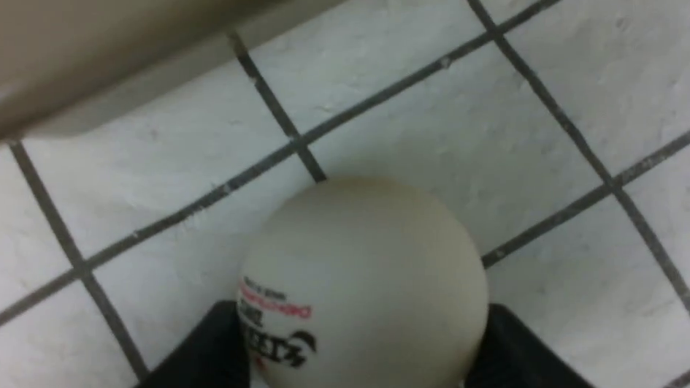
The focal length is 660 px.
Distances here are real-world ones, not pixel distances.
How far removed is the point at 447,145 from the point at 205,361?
67 millimetres

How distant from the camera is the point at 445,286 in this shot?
103 mm

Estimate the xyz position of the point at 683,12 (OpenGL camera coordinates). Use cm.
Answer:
(7.3, 3.9, -14.3)

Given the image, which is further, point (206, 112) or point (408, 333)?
point (206, 112)

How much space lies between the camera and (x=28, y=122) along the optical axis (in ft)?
0.154

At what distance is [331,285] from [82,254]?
0.185 ft

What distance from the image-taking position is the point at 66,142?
132 millimetres

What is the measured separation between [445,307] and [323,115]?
0.170 feet

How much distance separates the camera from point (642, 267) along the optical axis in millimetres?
131

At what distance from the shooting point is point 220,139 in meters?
0.134

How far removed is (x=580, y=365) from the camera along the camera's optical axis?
0.127 meters

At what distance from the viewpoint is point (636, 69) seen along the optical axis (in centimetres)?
14.0

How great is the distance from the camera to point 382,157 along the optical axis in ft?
0.439

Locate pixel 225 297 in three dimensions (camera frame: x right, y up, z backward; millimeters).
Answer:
(-23, -20, -127)

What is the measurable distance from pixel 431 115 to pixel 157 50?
9.4 cm

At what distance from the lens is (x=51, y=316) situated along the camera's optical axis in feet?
0.412

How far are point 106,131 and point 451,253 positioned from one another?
0.242 feet

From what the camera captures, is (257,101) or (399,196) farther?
(257,101)

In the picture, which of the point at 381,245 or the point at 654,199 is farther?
the point at 654,199

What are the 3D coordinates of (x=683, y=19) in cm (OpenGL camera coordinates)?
(7.3, 3.8, -14.3)

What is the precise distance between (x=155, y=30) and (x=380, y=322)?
0.062 meters
